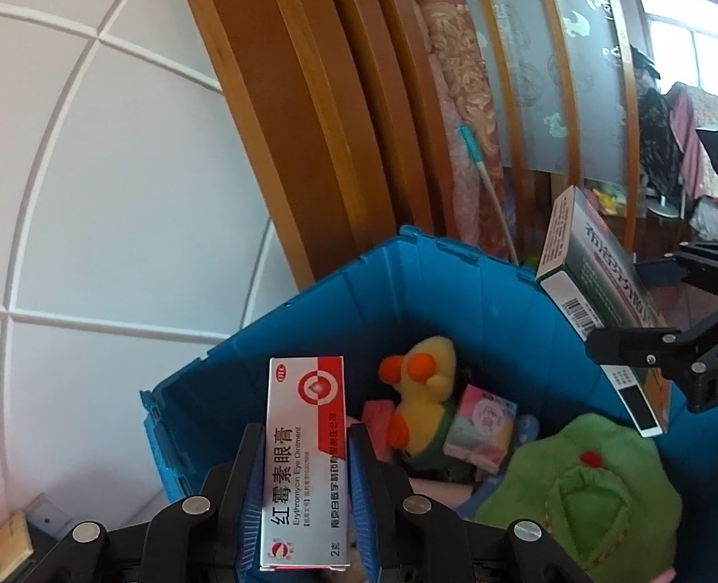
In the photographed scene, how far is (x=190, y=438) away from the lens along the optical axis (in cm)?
33.8

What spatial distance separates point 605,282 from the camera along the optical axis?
16.5cm

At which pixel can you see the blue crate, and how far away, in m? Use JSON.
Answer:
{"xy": [434, 283], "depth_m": 0.492}

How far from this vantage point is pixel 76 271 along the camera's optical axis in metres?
0.410

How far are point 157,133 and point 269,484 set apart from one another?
0.554 meters

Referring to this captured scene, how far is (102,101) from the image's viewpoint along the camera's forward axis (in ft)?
1.266

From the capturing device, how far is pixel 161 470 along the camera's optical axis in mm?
265

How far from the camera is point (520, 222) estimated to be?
128.5cm

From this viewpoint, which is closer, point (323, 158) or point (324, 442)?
point (324, 442)

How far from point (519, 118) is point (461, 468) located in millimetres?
1150

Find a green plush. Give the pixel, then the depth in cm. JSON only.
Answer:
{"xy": [590, 504], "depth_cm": 24.9}

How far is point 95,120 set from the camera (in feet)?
1.266

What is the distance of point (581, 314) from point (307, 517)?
0.151 m

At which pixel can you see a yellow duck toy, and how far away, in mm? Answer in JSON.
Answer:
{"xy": [419, 383], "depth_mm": 458}

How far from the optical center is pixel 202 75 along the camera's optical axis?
501mm

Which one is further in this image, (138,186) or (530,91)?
(530,91)

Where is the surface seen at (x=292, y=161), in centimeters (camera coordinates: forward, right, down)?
(54.5, -9.7, -20.4)

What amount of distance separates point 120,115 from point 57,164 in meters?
0.118

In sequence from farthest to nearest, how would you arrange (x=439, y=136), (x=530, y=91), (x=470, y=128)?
(x=530, y=91) → (x=470, y=128) → (x=439, y=136)

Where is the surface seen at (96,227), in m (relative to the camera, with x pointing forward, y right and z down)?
(0.424, -0.364, -0.103)
